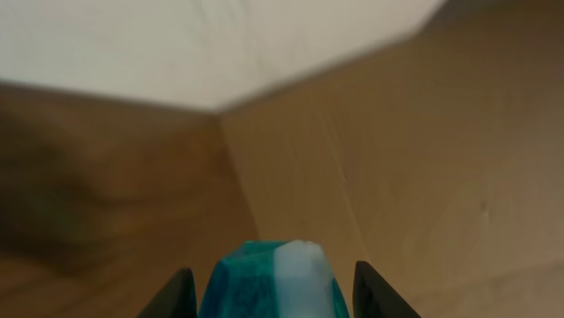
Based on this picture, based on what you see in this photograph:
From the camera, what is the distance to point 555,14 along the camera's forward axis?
55.6 cm

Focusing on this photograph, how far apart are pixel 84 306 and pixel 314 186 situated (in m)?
0.440

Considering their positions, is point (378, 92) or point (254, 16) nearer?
point (254, 16)

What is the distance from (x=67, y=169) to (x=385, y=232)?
1.646 feet

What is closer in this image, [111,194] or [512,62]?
[111,194]

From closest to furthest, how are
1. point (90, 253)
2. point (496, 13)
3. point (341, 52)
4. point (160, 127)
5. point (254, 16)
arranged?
point (90, 253) → point (254, 16) → point (160, 127) → point (341, 52) → point (496, 13)

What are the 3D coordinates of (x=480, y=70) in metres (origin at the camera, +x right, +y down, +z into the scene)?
(0.315, -0.140, 0.571)

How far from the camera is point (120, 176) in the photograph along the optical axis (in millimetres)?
299

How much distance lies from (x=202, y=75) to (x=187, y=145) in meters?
0.126

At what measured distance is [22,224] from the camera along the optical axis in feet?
0.615

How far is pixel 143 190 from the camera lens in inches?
12.83

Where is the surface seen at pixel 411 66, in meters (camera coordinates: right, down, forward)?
(0.209, -0.150, 0.580)

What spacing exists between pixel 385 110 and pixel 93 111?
17.61 inches

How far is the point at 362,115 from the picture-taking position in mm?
595

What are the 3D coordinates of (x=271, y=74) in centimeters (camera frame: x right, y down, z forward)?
(-1.4, -11.5, 47.9)

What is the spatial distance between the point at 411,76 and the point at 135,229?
0.483 m

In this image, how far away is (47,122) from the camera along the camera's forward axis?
234 millimetres

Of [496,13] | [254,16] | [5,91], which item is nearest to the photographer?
[5,91]

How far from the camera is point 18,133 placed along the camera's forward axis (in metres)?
0.207

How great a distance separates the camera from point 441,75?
0.577m

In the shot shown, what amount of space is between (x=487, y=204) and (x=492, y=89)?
0.613 ft

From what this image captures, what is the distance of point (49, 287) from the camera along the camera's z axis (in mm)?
191

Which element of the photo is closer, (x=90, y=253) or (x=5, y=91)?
(x=5, y=91)
